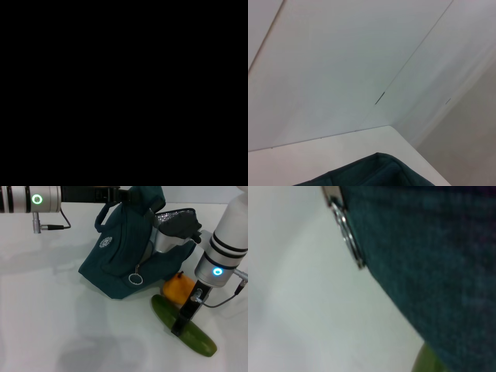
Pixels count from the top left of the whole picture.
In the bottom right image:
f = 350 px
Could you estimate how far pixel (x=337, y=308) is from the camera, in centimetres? 22.9
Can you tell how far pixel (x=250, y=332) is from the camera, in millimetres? 242
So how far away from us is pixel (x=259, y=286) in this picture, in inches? 9.6
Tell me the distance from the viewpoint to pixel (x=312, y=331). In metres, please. 0.232
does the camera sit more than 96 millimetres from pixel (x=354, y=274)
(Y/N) Y
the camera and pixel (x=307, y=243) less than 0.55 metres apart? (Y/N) Y
